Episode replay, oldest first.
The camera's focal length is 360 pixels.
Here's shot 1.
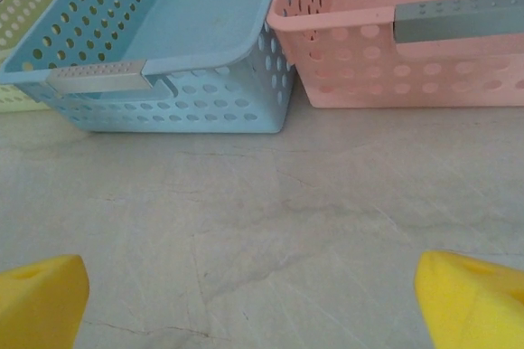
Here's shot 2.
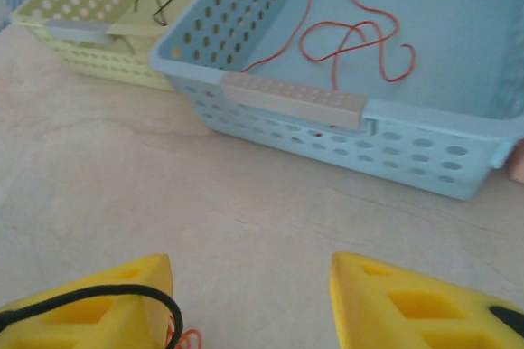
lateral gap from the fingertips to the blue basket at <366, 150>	right 7 centimetres
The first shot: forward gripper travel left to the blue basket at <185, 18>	32 centimetres
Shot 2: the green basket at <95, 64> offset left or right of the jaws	left 15 centimetres
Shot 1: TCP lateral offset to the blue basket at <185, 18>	left 6 centimetres
